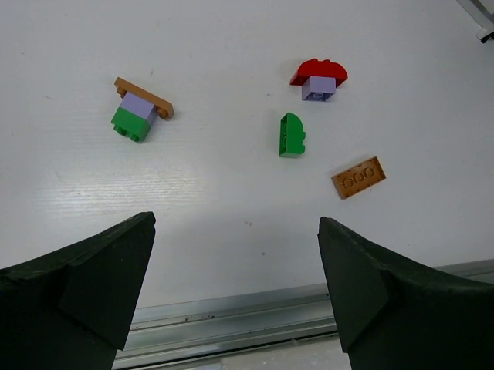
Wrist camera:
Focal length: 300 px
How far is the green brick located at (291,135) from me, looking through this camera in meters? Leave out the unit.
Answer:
0.346
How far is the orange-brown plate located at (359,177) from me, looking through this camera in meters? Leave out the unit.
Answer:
0.384
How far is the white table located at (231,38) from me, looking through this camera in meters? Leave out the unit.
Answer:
0.374
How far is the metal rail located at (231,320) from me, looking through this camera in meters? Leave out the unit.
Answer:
0.360
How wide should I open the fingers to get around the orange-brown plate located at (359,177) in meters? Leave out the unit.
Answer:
0.031
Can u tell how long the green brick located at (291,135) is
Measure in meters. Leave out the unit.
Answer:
0.051
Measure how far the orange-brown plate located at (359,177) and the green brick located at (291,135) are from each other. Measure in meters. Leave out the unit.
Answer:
0.110
